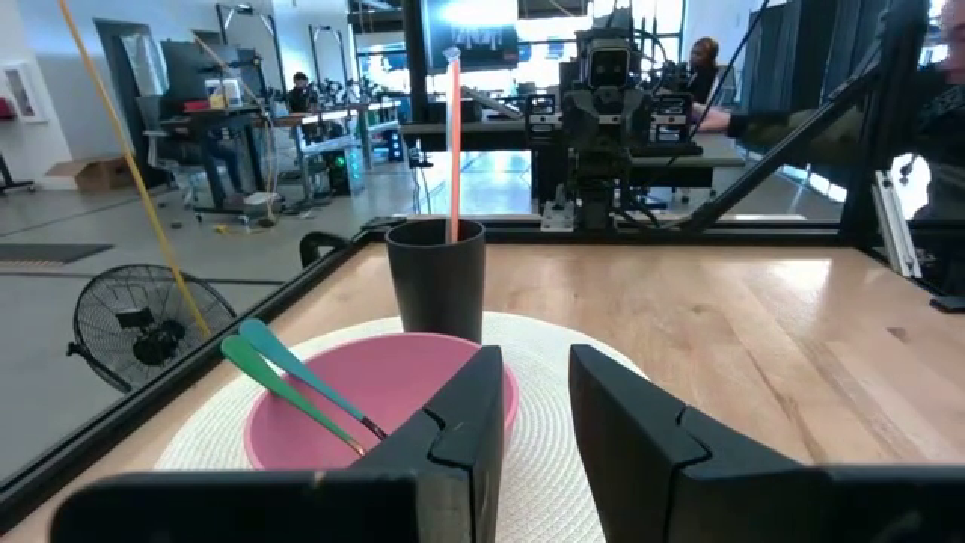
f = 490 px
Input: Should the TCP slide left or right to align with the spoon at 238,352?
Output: left
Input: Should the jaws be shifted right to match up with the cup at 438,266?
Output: no
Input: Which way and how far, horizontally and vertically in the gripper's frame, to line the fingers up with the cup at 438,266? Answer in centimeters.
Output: left 4.6 cm, down 5.8 cm
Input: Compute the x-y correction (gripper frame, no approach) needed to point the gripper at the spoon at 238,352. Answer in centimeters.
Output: left 16.0 cm, down 8.7 cm
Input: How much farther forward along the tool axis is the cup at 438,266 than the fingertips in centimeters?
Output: 24.1 cm
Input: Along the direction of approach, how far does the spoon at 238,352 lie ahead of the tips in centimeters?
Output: 16.4 cm
